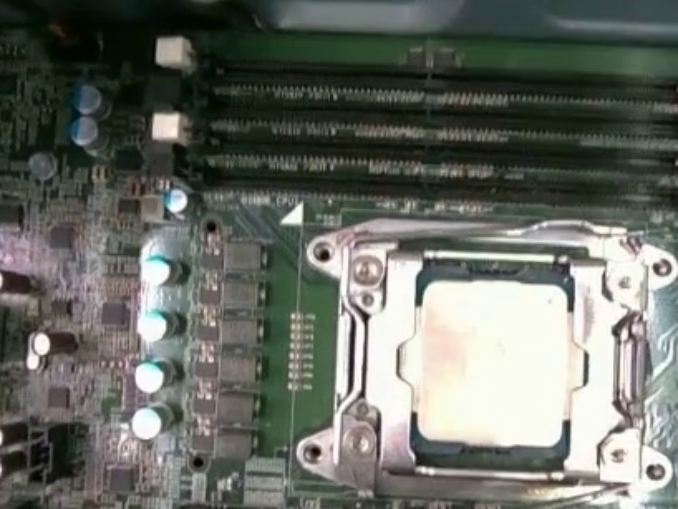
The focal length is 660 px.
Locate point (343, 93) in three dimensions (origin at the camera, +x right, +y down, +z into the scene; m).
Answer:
(0.002, -0.045, 0.187)

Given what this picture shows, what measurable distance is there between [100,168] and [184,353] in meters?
0.06

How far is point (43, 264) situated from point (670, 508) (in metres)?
0.19

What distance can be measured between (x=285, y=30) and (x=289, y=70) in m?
0.01

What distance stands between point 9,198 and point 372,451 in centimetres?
12.5

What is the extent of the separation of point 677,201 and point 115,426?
16.8 centimetres

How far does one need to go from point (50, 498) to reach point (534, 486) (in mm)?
134

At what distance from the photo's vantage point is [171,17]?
0.617 feet

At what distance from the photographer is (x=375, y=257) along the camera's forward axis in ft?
0.58

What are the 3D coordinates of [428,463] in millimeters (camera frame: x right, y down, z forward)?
(24, 57, 176)

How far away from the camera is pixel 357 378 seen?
0.578 ft

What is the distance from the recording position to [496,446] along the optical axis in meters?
0.17

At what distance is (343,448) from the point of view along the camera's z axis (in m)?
0.17

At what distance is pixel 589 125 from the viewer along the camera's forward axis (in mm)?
181

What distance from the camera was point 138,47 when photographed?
0.19 metres

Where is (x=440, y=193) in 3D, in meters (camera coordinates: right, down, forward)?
(0.028, -0.017, 0.181)

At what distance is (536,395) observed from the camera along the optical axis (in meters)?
0.17

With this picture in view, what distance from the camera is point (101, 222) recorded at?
189mm
